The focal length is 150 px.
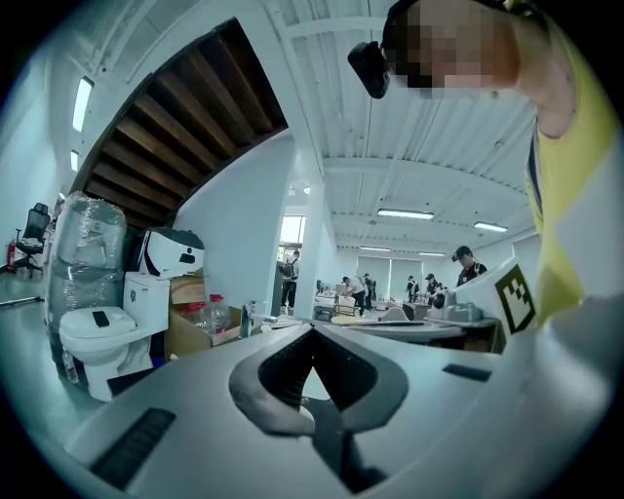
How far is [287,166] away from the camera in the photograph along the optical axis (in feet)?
4.727

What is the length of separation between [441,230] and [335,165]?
3.710 meters

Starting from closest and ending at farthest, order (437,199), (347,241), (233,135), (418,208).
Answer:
(233,135)
(437,199)
(418,208)
(347,241)

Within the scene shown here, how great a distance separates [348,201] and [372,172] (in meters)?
1.275

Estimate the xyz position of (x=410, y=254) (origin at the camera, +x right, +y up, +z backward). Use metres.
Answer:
(3.424, -0.148, -4.490)

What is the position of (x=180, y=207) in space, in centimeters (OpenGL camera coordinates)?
(-177.4, 59.5, -158.3)

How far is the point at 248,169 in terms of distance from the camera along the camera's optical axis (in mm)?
1555

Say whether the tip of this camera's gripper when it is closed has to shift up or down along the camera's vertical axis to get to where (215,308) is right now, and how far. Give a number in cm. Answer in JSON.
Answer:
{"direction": "down", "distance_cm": 44.5}

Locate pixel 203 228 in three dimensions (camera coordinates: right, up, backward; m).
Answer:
(-1.274, 0.261, -1.511)

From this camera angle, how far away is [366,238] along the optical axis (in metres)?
4.366

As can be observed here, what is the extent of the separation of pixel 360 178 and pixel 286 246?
9.833 feet

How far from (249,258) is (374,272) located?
178.03 inches

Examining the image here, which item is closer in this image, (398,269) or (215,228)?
(215,228)

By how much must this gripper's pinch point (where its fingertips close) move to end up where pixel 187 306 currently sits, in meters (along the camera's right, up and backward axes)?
(-0.913, -0.359, -0.749)

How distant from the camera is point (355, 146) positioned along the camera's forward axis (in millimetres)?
1744

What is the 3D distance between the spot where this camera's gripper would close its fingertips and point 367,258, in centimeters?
523.3

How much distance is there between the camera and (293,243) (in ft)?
14.970

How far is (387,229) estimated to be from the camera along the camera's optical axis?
391.6 centimetres

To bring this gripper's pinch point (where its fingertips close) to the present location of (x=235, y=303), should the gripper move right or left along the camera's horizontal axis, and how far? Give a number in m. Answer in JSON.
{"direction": "left", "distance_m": 0.709}

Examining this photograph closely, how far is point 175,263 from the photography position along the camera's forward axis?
96.6 centimetres

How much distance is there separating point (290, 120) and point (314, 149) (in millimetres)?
476

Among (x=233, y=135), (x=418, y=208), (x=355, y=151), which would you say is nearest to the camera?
(x=233, y=135)

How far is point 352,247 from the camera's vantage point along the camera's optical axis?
4711mm

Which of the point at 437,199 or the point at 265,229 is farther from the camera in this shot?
the point at 437,199

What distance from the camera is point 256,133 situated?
4.682ft

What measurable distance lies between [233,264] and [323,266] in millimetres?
3498
